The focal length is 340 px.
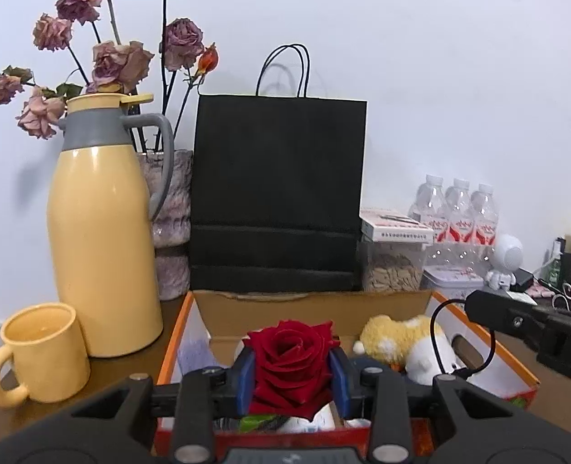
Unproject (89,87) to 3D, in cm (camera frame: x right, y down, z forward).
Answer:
(-26.2, -20.3, 36.9)

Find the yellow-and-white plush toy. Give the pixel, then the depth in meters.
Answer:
[406, 342], 0.348 meters

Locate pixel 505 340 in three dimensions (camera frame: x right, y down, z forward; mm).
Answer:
(351, 161, 430)

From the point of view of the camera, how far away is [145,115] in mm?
350

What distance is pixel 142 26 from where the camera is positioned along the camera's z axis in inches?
20.40

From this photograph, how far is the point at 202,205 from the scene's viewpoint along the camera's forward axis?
0.498 metres

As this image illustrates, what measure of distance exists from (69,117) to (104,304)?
0.737ft

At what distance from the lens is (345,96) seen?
572 millimetres

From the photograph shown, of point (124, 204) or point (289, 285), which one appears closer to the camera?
point (124, 204)

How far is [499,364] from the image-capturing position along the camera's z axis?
0.277 metres

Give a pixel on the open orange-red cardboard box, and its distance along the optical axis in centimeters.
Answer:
(514, 373), 25.2 centimeters

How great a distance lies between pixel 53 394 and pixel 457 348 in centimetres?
46.6

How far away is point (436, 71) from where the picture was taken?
22.16 inches

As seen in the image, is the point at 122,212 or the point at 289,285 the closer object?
the point at 122,212

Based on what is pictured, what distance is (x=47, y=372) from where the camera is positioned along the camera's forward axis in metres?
0.255

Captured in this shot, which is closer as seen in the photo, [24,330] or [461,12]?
[24,330]

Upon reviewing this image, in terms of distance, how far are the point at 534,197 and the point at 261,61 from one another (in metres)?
0.654

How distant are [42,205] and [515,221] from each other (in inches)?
40.92

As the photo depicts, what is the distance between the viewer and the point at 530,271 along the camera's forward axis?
0.667 metres

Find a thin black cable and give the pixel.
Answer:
(493, 344)

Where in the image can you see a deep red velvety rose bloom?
(290, 368)
